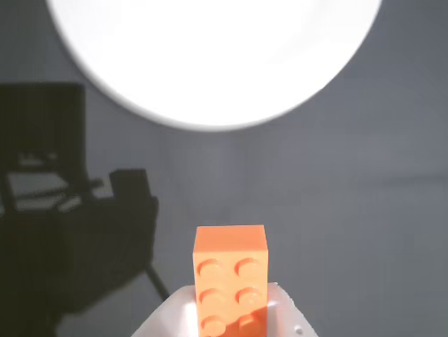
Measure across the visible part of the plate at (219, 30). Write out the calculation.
Physical span ~ 17.0 cm
Edge pixels: (64, 40), (362, 40)
Apparent span = 362 - 64 = 298 px
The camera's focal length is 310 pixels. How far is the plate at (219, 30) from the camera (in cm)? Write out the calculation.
Distance from the camera = focal length * physical span / apparent span = 310 * 17.0 / 298 = 17.7 cm
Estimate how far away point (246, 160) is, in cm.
19.6
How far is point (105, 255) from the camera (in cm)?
19.7
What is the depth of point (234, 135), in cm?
19.6
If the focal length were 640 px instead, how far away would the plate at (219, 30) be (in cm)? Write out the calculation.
Distance from the camera = focal length * physical span / apparent span = 640 * 17.0 / 298 = 36.5 cm
